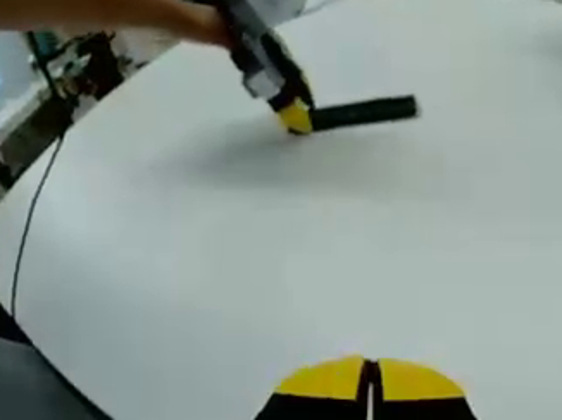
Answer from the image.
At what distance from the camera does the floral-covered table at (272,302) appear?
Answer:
not found
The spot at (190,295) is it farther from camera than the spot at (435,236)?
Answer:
yes
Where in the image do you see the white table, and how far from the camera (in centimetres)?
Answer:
(502,238), 22.8 cm
